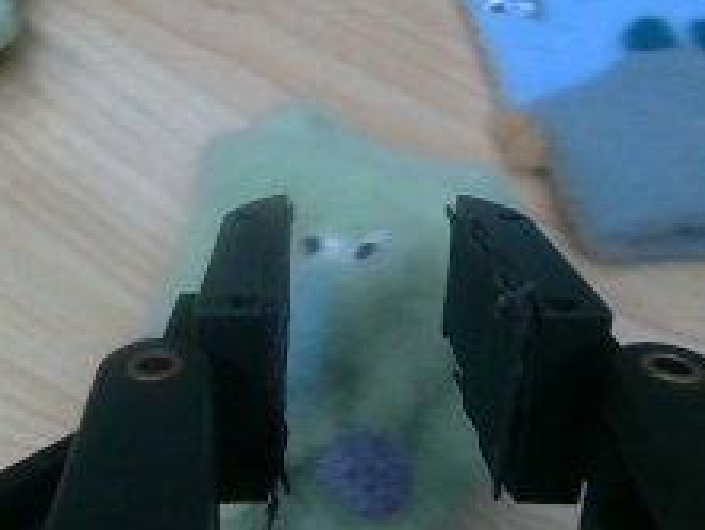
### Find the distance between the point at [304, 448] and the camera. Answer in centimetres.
About 12.8 cm.

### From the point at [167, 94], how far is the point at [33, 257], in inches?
About 2.2 in.

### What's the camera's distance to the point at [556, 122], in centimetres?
About 17.1 cm.

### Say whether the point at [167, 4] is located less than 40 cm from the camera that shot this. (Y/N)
Y.

